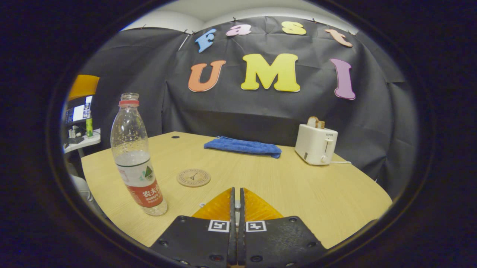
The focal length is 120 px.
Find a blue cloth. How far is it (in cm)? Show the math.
Pixel: (242, 146)
Edge pixels: (208, 141), (281, 152)
Size in pixels = sqrt((281 - 208)**2 + (152 - 141)**2) = 74 px
True size ~ 35.1 cm
Distance = focal length * true size / size in pixels = 120 * 35.1 / 74 = 56.9 cm
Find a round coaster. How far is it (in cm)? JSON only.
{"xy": [193, 178], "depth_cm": 27.6}
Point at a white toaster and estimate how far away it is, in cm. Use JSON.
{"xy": [315, 144], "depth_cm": 38.3}
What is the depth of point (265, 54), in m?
0.575
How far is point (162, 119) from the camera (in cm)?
92.5
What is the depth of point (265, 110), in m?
0.645
